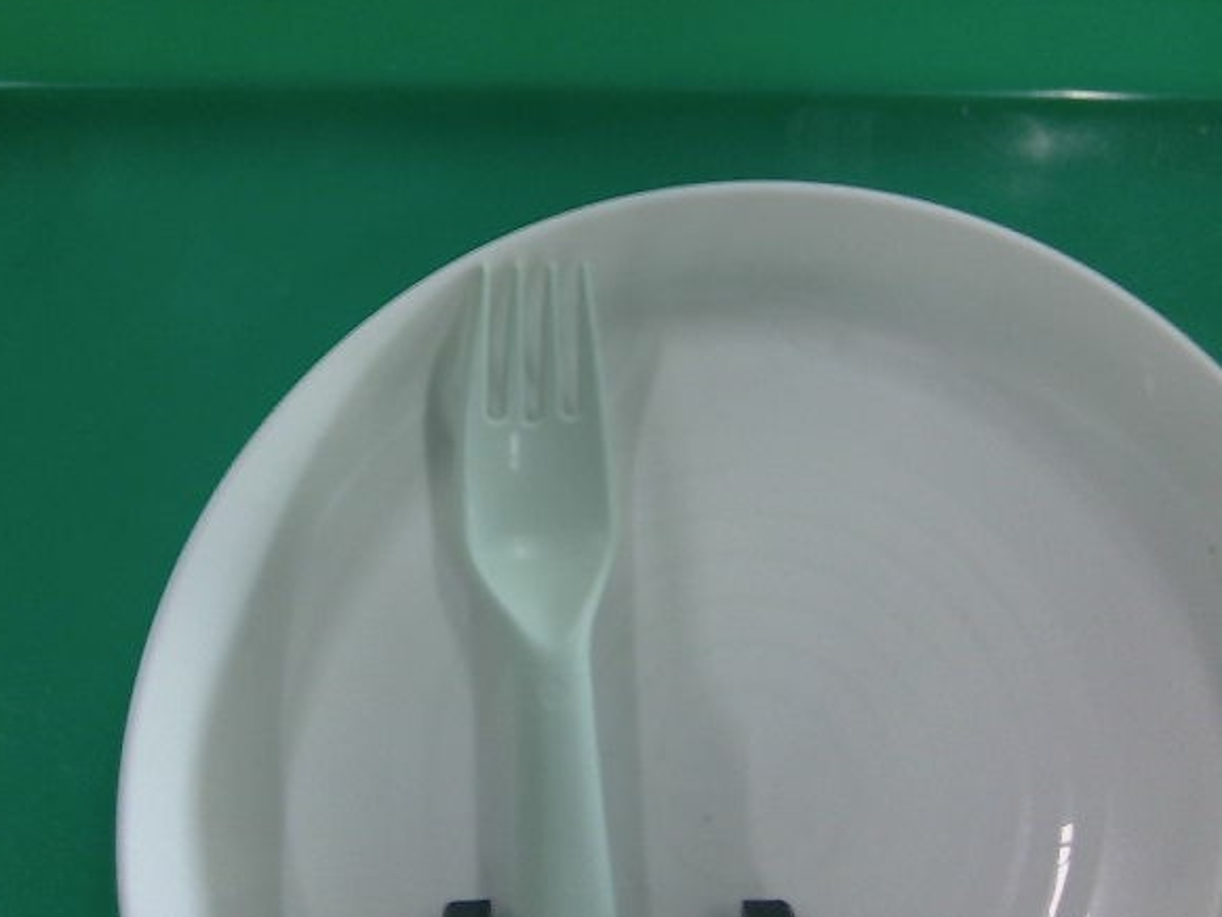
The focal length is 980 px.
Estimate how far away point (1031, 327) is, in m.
0.147
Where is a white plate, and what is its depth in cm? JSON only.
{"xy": [911, 639], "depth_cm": 15.0}
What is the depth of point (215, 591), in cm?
14.2
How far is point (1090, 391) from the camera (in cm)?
14.7
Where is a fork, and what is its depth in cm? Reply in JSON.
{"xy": [536, 450], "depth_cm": 14.8}
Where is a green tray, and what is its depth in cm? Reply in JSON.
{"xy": [175, 144], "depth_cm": 16.4}
